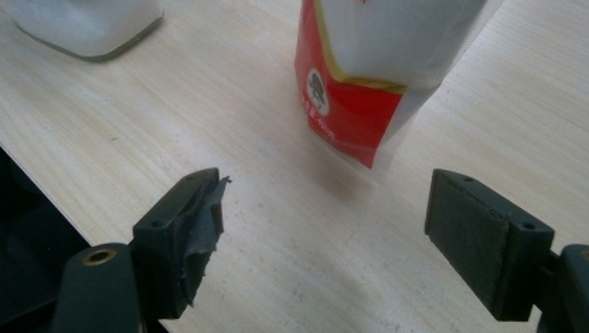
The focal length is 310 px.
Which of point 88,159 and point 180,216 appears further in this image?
point 88,159

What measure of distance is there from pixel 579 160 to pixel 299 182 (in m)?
0.186

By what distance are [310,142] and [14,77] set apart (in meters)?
0.173

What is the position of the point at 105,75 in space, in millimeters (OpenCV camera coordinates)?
(-113, -54, 184)

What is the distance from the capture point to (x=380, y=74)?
4.35 inches

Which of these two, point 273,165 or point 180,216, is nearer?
point 180,216

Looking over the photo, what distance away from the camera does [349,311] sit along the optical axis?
0.129 m

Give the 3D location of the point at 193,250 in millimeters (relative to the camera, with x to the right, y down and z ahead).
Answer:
(-23, 19, 69)

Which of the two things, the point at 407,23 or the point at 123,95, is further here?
the point at 123,95

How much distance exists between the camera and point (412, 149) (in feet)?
0.602

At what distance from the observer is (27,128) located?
158mm

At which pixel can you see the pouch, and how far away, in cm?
[378,74], 11.1 cm

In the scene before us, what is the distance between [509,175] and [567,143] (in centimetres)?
6.2

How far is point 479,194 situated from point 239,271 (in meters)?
0.097

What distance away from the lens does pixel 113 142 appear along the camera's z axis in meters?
0.159

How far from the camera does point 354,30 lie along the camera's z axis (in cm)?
10.7

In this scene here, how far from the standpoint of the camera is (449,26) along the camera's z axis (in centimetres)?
9.0

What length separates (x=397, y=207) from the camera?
160mm
